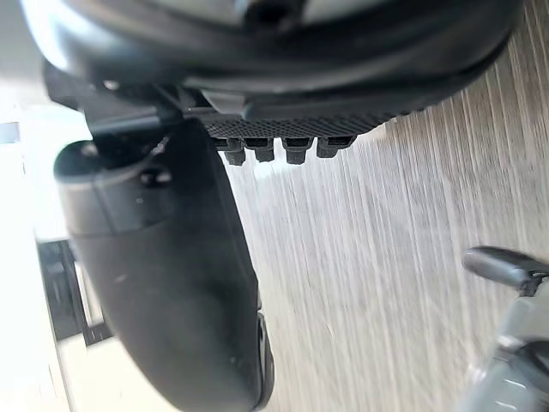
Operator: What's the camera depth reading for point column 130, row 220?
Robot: 4.4 centimeters
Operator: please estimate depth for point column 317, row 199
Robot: 85.1 centimeters
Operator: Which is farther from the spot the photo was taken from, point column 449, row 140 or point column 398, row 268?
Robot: Point column 398, row 268
